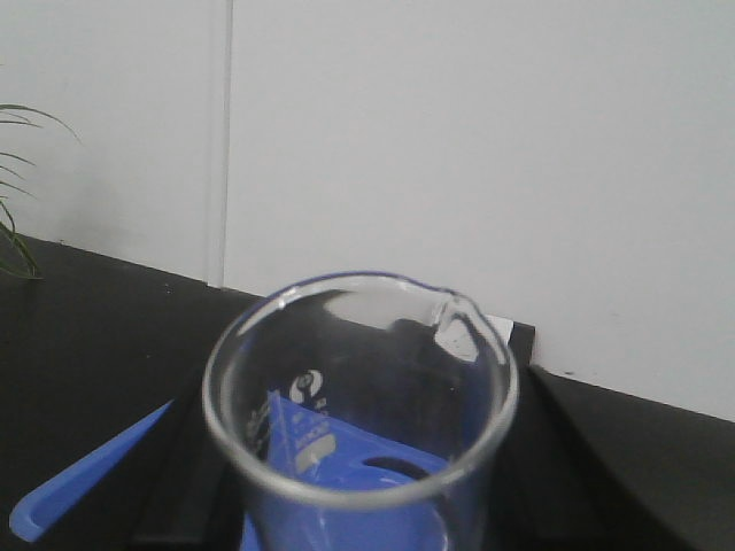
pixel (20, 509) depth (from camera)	447 mm.
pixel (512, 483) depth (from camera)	83 mm.
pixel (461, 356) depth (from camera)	110 mm.
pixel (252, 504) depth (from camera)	86 mm.
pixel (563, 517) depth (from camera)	75 mm.
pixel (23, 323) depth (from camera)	846 mm.
